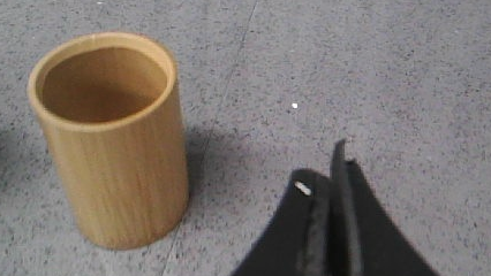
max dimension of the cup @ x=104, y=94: 147 millimeters.
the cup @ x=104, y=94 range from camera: 380 millimeters.
